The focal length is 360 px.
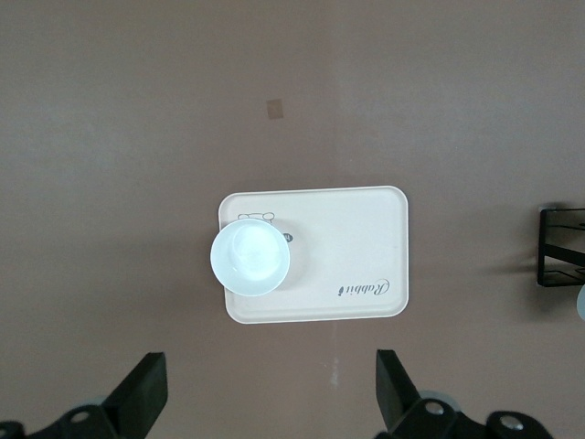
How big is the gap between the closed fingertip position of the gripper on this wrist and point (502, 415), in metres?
0.095

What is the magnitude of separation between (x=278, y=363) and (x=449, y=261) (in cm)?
34.0

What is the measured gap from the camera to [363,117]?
1.835ft

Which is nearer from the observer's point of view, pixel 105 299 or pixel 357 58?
pixel 357 58

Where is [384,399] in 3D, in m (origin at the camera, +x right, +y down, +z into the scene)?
(0.034, 0.068, 0.136)

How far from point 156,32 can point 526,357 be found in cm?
81.5

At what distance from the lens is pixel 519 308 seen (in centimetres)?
60.3

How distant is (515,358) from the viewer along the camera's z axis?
0.614 meters

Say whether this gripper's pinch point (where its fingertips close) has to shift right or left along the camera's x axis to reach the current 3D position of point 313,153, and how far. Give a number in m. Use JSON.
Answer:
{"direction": "right", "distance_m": 0.040}

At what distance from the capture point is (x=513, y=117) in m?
0.560

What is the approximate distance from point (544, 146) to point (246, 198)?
48.8cm

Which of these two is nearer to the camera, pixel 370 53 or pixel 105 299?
pixel 370 53

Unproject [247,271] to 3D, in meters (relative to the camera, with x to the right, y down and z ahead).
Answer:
(-0.078, 0.077, 0.575)

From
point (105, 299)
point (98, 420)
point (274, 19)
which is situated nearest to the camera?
point (98, 420)

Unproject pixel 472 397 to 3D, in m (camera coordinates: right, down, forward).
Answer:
(0.314, 0.309, 0.623)

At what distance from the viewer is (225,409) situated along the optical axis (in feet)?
2.050

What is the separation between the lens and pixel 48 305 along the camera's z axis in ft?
1.965

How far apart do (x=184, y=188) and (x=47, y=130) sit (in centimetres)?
23.4

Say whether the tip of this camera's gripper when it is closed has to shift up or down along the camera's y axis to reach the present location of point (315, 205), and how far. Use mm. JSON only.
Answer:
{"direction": "up", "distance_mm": 92}

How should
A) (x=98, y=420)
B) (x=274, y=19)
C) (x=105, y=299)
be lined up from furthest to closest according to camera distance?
(x=105, y=299)
(x=274, y=19)
(x=98, y=420)

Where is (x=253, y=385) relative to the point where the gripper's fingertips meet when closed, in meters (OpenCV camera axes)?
(-0.063, 0.222, 0.455)

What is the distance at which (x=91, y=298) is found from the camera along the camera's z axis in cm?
59.8

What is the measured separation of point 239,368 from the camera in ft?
2.018

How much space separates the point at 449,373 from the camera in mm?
617

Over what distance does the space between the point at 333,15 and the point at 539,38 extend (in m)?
0.322

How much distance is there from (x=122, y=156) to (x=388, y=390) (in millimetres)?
563
